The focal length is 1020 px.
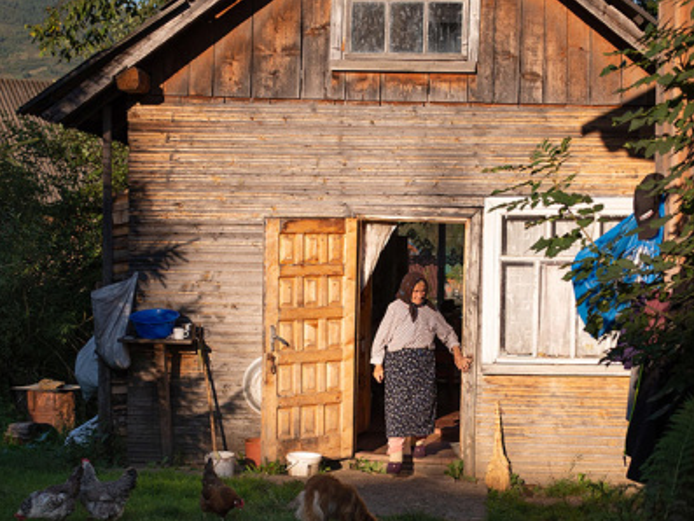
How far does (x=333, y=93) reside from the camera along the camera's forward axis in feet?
35.1

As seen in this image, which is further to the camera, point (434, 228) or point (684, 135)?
point (434, 228)

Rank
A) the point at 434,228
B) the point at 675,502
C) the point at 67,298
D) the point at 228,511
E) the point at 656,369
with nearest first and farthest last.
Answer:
the point at 675,502
the point at 656,369
the point at 228,511
the point at 67,298
the point at 434,228

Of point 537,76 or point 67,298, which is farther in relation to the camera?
point 67,298

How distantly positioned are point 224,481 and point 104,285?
2682 mm

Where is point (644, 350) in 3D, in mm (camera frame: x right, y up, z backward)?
(1784, -541, -6082)

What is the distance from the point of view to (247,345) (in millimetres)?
10823

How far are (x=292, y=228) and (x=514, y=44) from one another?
117 inches

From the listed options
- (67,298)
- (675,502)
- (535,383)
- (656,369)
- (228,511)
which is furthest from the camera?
(67,298)

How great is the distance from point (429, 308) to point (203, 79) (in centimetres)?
338

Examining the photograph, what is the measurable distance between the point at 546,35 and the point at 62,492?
6398mm

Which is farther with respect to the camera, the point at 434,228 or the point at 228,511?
the point at 434,228

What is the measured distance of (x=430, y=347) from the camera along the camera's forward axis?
10728 mm

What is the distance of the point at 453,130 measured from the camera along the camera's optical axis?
34.7 feet

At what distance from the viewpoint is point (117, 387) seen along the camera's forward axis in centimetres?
1104

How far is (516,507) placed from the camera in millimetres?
9400

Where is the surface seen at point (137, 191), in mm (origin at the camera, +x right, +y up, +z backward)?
(-2214, 731, -10935)

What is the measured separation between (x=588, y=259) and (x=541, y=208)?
413 cm

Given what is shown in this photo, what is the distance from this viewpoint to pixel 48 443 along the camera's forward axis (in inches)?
507

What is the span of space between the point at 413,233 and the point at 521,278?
56.7 feet

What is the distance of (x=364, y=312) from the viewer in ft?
41.4

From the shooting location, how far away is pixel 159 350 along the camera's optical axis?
35.6 ft

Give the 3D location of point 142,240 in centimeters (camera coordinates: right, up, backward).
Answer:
(-216, 21, -1093)
